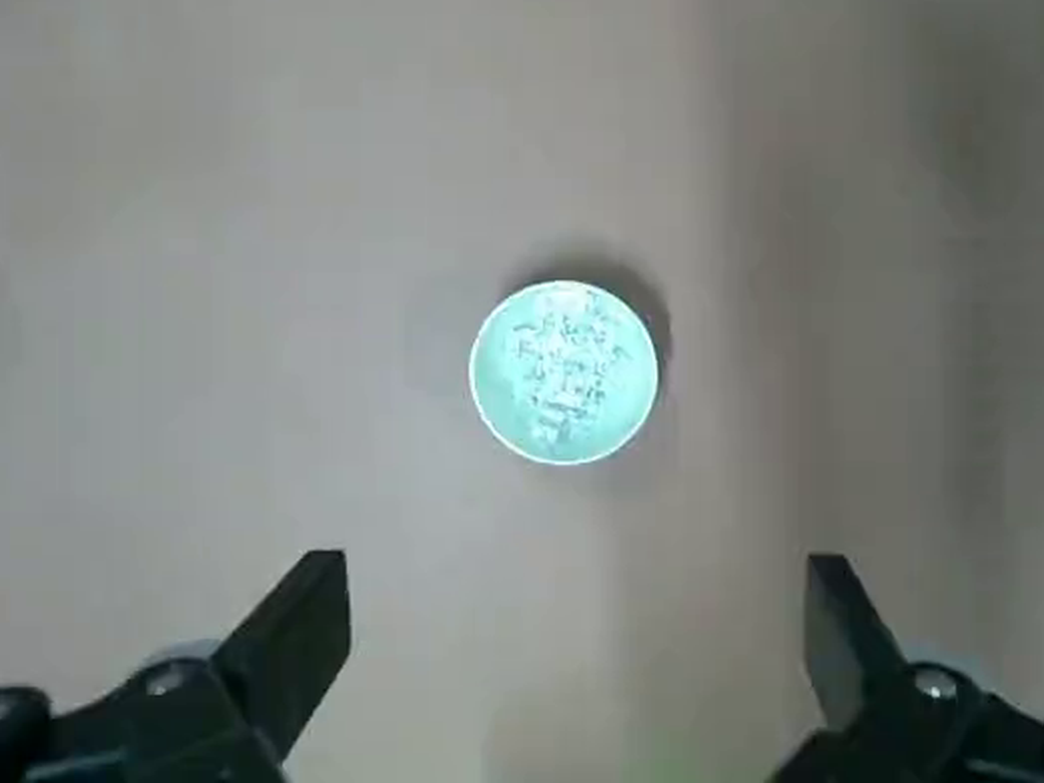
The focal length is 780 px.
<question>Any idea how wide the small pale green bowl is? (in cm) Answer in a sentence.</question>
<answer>That'd be about 13.7 cm.</answer>
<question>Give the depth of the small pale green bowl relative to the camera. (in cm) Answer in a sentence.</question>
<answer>The depth is 59.4 cm.</answer>
